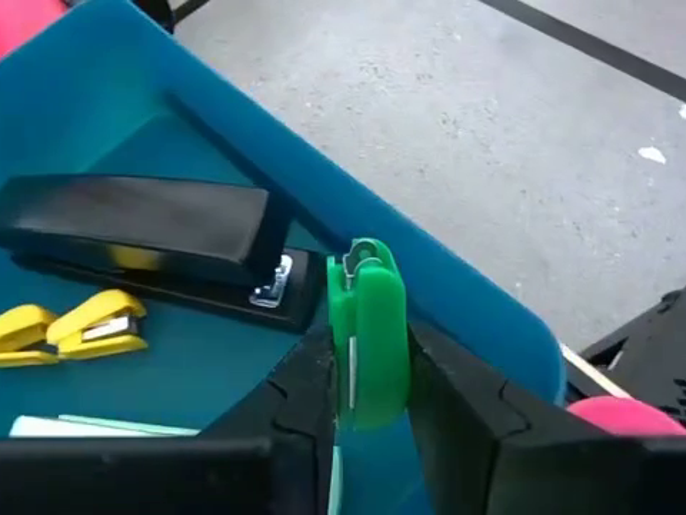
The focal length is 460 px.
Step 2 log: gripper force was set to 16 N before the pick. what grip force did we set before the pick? It was set to 16 N.
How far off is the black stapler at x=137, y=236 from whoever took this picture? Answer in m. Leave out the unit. 0.158
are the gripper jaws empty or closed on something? They're closed on a green object.
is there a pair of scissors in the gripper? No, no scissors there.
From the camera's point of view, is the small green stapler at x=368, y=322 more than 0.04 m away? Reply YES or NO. YES
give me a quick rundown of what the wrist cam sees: A black gripper is holding a small green stapler over a blue bin. Inside the bin are a black stapler, small yellow stapler-like items and some pale green flat pieces. The bin sits on a scuffed grey floor with a dark stripe, with bits of pink and black objects around it.
